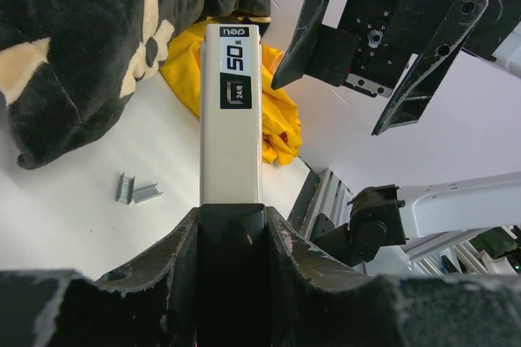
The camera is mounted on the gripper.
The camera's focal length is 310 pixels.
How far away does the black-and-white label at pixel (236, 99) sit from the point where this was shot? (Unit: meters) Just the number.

0.130

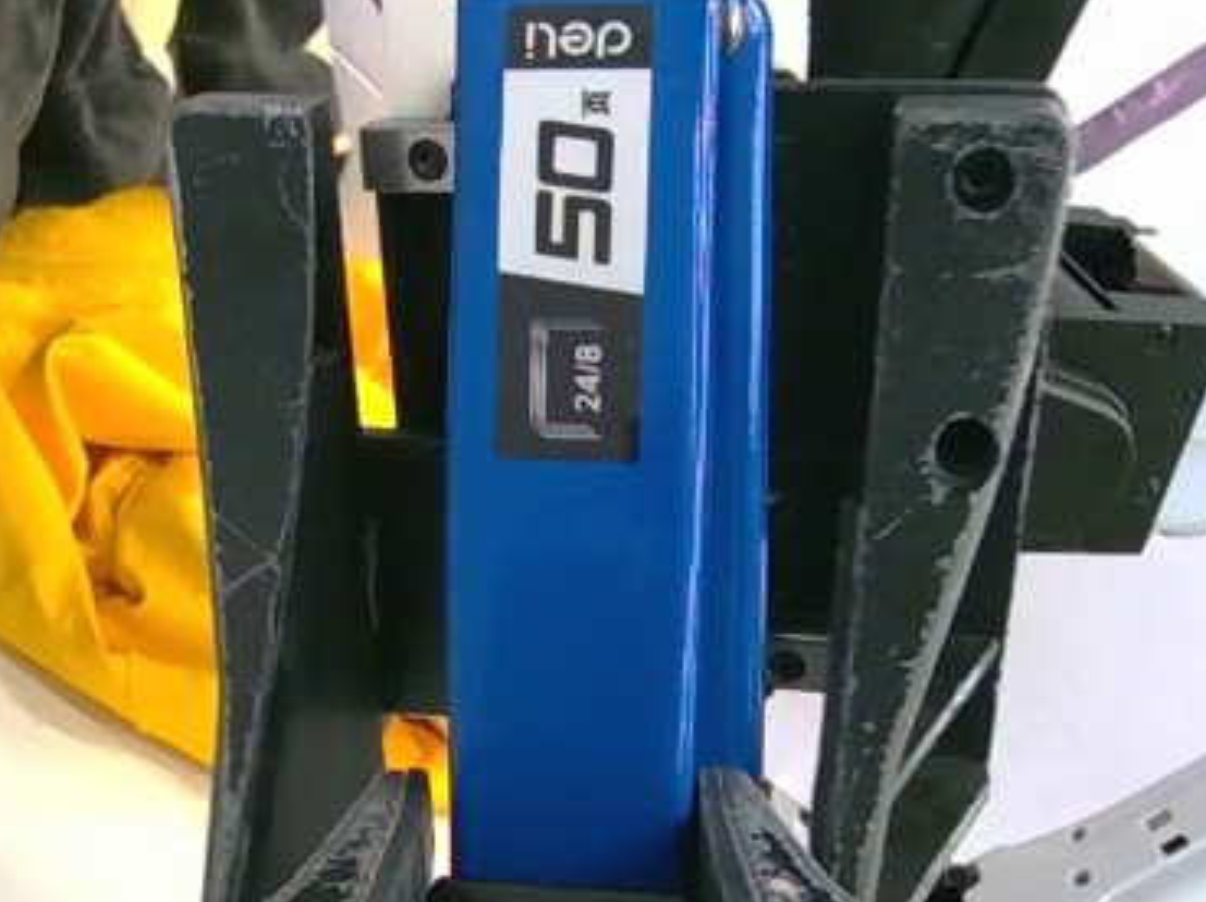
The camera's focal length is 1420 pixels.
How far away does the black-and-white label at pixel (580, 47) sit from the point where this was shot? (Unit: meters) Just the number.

0.125

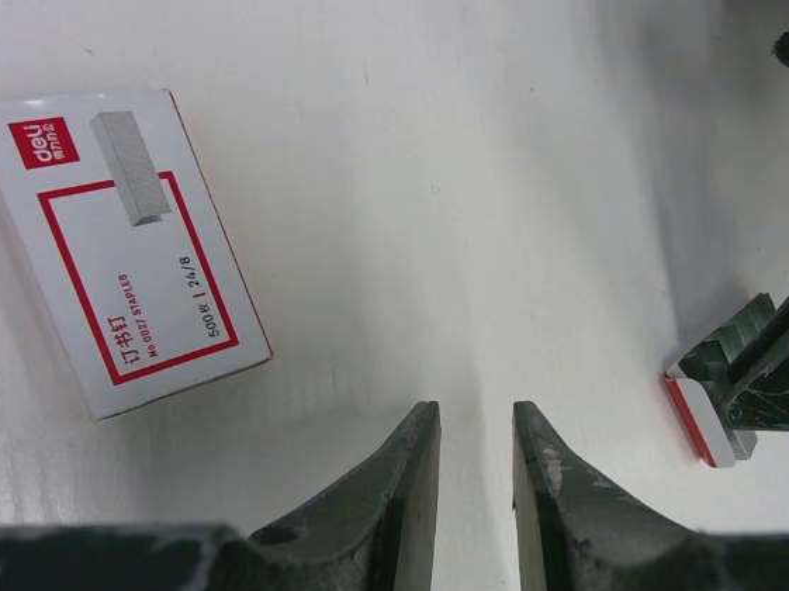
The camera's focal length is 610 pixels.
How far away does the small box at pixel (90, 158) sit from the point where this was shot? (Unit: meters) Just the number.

0.130

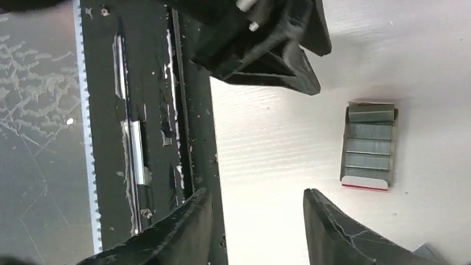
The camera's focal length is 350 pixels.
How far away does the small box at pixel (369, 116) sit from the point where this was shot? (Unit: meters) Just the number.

0.298

